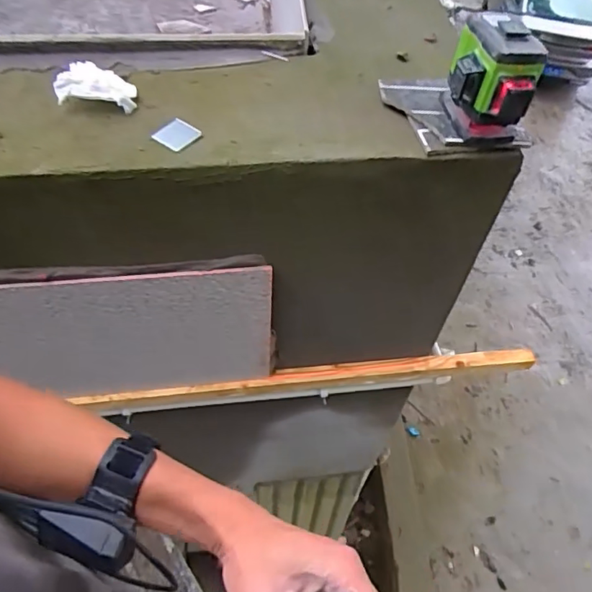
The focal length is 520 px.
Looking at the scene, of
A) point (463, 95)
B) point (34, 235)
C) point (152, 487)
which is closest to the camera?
point (152, 487)

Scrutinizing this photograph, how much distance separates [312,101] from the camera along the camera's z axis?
27.28 inches

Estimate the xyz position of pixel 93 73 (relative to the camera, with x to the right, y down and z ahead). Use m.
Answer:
(-0.261, -0.288, 0.677)

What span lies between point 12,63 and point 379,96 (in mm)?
516

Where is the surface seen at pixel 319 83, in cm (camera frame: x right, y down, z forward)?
(3.2, -29.0, 71.5)

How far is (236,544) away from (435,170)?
18.88 inches

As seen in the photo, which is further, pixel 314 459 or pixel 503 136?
pixel 314 459

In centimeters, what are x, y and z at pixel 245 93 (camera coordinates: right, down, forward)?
(-6.8, -27.4, 70.8)

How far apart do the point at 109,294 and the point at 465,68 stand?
53.7cm

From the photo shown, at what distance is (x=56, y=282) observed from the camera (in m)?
0.701

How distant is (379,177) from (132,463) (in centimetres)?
43.2

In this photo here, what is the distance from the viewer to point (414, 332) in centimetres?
90.9

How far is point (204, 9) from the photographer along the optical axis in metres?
2.453

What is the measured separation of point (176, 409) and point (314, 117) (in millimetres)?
600

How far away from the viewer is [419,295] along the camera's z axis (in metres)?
0.845

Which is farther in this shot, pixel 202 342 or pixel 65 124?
pixel 202 342

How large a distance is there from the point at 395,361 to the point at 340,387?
0.384 feet

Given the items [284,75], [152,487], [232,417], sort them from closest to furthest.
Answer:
[152,487] < [284,75] < [232,417]

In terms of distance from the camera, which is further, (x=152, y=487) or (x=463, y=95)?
(x=463, y=95)

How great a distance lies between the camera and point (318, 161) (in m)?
0.618

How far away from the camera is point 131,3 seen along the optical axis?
7.965 ft

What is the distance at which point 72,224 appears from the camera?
65.0 cm

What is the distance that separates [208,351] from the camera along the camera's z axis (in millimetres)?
866
